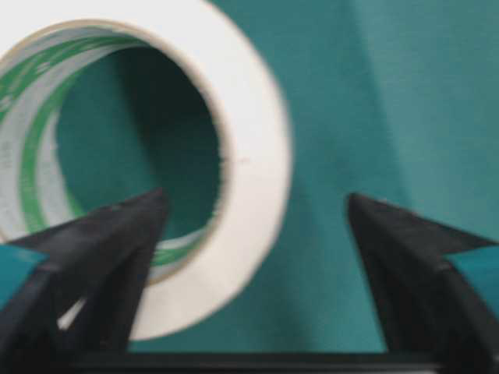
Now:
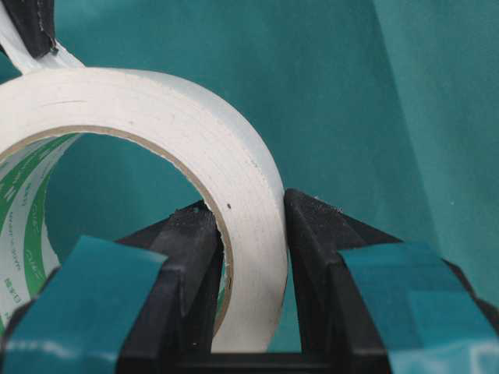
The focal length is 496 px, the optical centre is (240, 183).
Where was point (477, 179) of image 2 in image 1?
out of view
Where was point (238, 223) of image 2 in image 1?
moved
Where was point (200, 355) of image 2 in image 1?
on the gripper
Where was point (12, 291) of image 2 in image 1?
out of view
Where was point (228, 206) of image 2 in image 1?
moved
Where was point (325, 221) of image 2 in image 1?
on the gripper
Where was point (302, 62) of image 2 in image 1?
hidden
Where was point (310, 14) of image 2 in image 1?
out of view
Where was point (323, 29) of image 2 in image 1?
out of view
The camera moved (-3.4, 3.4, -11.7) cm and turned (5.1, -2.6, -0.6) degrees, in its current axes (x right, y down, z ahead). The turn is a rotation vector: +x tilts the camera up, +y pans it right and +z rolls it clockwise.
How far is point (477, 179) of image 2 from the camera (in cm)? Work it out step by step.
Match in image 1: out of view, so can't triangulate
Depth ≈ 27.1 cm
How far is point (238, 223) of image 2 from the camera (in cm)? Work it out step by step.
Match in image 1: it moved, so can't triangulate
Depth ≈ 12.7 cm
